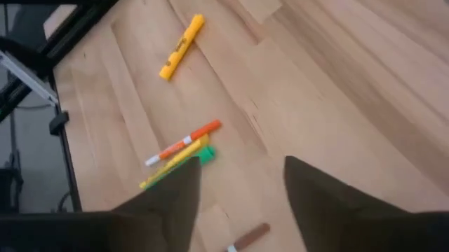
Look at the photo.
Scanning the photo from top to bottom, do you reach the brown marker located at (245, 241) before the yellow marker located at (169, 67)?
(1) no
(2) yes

1

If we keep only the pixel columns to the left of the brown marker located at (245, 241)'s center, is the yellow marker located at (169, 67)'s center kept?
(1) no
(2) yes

2

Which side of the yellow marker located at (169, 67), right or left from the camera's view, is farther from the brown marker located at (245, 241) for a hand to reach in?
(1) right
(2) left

2

